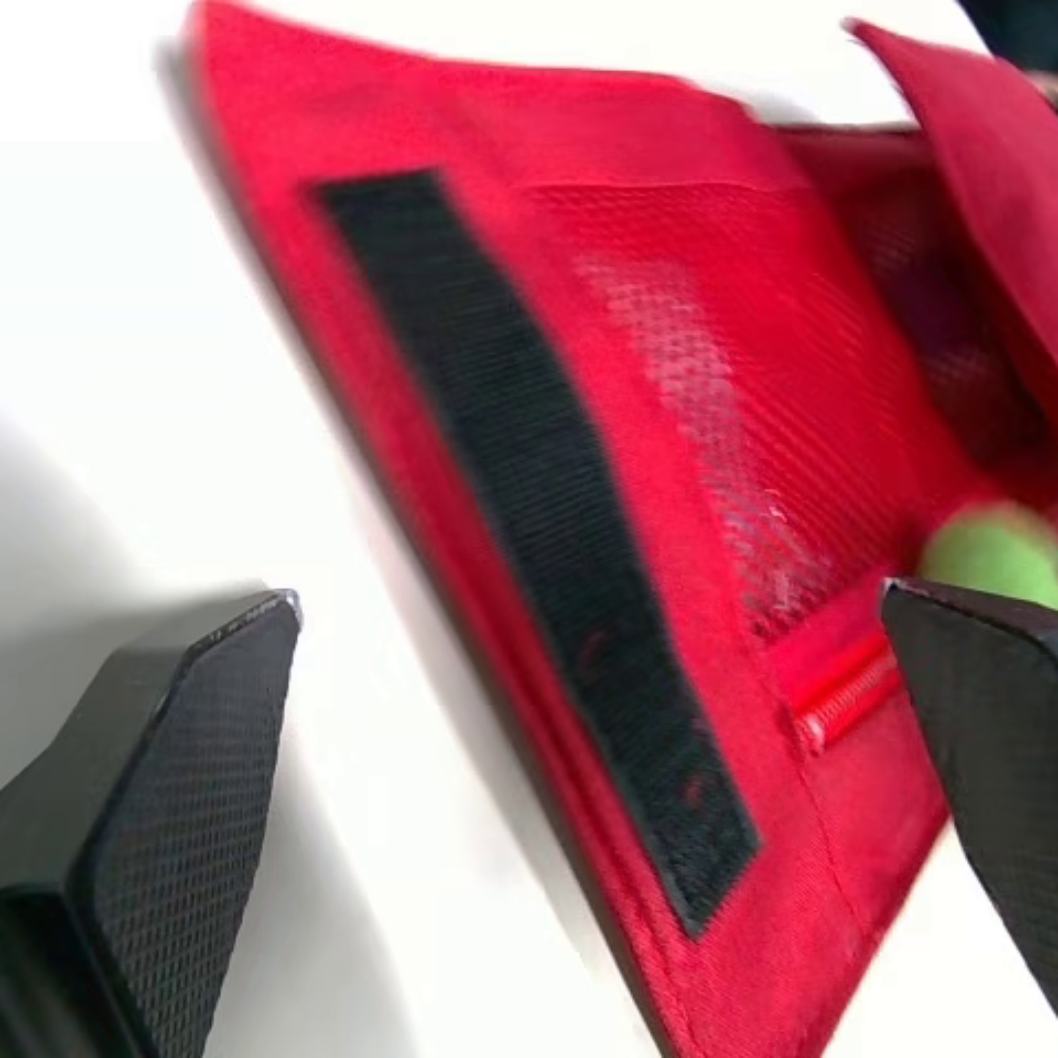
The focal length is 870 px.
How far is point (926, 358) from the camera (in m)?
0.216
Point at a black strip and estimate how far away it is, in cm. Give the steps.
Pixel: (521, 435)
Endpoints: (388, 177), (737, 875)
Apparent size = sqrt((737 - 388)**2 + (875 - 177)**2) = 780 px
Actual size ~ 10.9 cm
Depth = focal length * actual size / apparent size = 870 * 10.9 / 780 = 12.2 cm
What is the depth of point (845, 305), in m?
0.204
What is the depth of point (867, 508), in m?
0.174
